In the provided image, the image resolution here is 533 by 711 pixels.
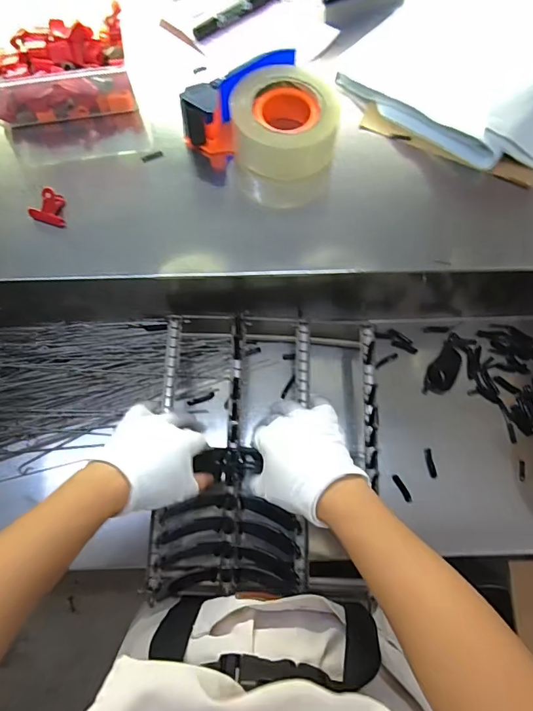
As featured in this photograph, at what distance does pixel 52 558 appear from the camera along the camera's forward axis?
12.30 inches

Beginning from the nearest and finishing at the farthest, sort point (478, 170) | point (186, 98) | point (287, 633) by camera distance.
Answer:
1. point (287, 633)
2. point (186, 98)
3. point (478, 170)

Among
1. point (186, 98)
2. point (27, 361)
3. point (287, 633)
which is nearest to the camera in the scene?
point (287, 633)

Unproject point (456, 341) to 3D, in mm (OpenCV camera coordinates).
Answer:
(257, -19, 588)

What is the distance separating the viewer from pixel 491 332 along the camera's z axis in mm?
602

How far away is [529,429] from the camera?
1.831ft

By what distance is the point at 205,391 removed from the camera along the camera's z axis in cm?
56.7

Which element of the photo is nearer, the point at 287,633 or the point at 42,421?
the point at 287,633

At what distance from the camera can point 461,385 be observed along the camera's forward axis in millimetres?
577

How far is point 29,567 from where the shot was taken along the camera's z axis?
0.985ft

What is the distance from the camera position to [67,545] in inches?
12.71

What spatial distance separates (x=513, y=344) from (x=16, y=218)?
2.235ft

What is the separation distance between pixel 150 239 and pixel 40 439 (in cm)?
33.2

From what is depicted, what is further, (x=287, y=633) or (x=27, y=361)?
(x=27, y=361)

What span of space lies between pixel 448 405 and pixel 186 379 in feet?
1.137

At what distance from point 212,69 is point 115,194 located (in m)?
0.212

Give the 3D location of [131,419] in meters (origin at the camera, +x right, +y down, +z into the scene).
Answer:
(-0.137, 0.066, 0.443)

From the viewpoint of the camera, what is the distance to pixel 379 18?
1.939ft

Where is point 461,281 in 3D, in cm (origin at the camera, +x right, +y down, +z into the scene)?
(28.1, -10.6, 62.6)

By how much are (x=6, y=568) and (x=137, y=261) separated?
19.22 inches

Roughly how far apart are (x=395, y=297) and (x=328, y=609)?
40.5 centimetres

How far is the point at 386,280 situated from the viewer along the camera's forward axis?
1.997 ft

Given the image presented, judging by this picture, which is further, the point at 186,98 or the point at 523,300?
the point at 523,300
